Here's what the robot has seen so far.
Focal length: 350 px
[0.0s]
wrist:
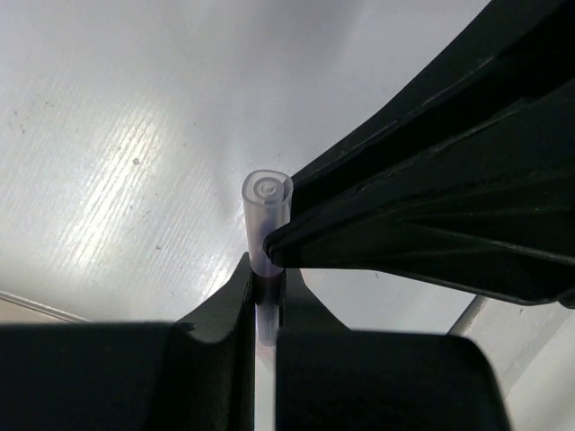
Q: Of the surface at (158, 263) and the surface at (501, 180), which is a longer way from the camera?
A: surface at (158, 263)
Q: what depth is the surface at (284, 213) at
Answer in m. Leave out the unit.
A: 0.097
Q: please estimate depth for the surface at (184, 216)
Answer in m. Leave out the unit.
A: 0.251
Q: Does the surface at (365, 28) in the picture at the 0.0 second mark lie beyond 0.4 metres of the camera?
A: no
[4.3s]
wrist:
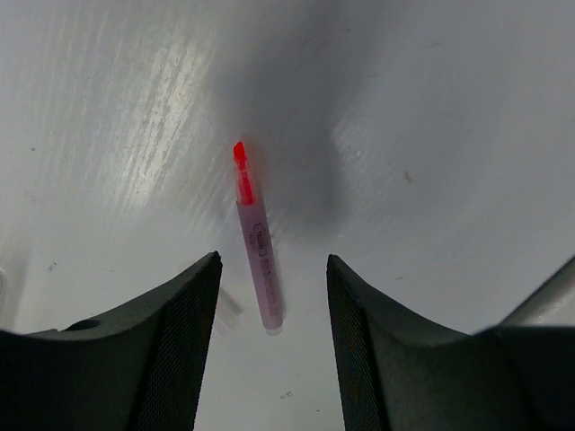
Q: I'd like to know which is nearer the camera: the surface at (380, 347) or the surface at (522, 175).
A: surface at (380, 347)
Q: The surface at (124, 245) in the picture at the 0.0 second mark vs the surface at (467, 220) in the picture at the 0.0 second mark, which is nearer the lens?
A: surface at (467, 220) in the picture at the 0.0 second mark
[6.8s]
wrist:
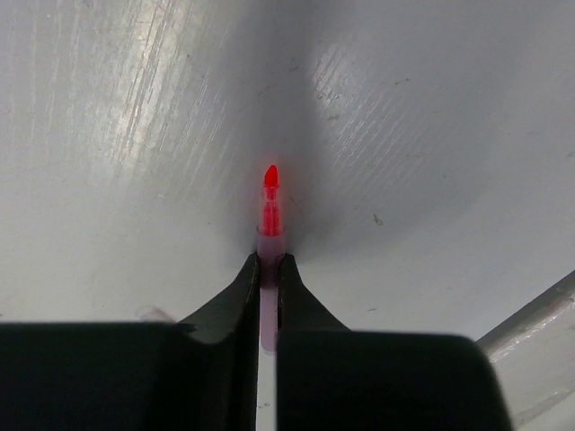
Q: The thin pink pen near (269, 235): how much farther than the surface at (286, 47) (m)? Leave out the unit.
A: 0.038
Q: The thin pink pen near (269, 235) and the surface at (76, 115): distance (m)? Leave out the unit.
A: 0.073
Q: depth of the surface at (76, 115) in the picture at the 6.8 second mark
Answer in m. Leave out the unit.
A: 0.102
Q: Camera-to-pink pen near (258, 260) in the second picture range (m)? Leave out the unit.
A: 0.175
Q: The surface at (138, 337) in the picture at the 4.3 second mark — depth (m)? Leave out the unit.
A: 0.071
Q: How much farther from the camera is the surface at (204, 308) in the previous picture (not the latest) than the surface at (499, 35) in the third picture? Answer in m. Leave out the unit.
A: 0.027
